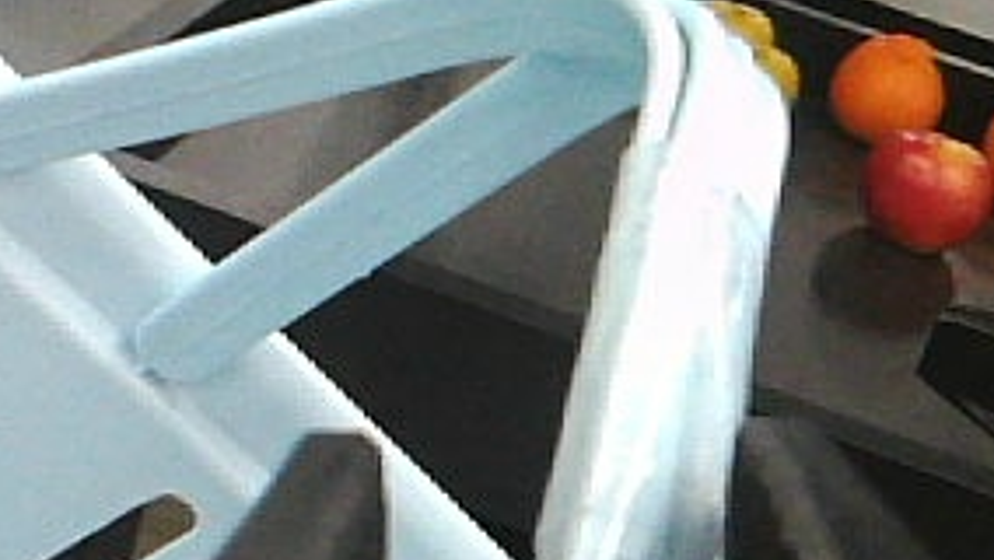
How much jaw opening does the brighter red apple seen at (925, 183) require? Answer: about 9.0 cm
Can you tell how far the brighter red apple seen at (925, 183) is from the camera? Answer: about 121.9 cm
